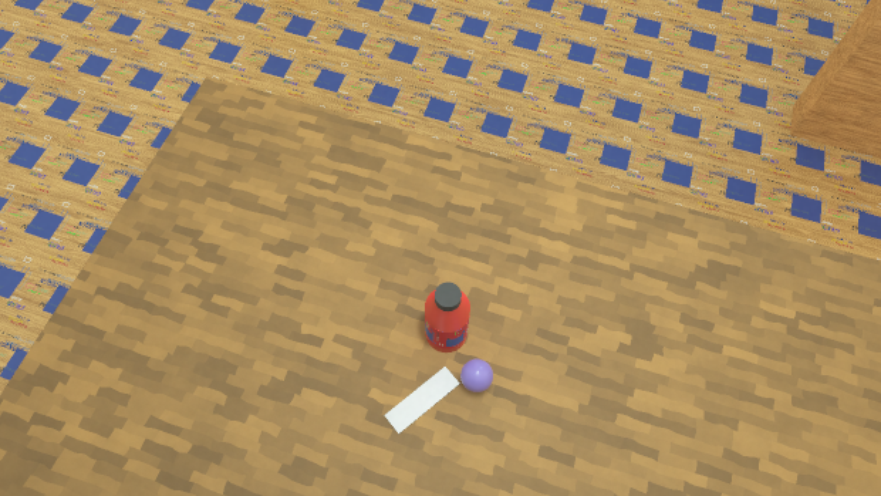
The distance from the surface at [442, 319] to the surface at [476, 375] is 8.6cm.
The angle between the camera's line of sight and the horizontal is 63 degrees.
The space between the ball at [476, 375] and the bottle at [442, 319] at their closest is 2.5cm.
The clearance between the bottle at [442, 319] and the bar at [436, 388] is 1.8cm.
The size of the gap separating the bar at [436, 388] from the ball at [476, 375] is 0.6cm.
